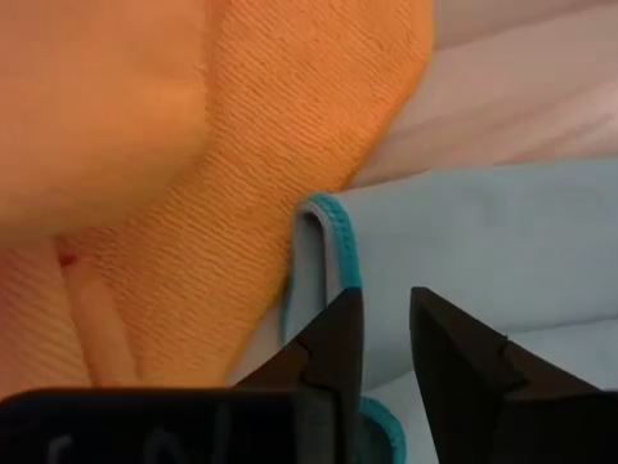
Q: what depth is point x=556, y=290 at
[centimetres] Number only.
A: 19.3
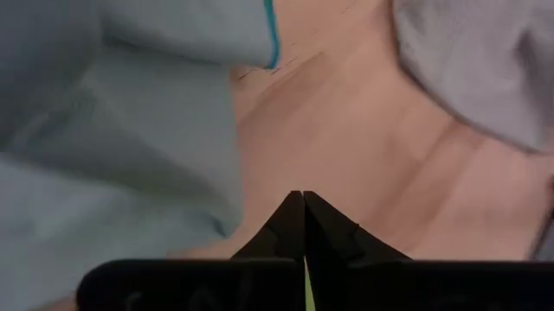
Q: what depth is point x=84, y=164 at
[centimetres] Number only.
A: 14.7
